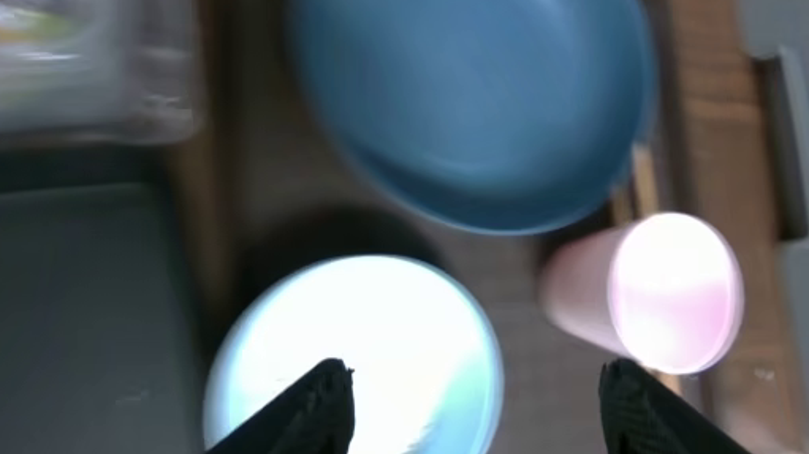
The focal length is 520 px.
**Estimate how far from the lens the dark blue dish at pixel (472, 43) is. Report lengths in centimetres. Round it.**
~31 cm

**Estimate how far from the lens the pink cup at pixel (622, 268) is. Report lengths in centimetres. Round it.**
~24 cm

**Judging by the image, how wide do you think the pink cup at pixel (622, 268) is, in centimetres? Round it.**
~10 cm

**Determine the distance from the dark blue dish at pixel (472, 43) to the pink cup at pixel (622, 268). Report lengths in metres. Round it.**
~0.16 m

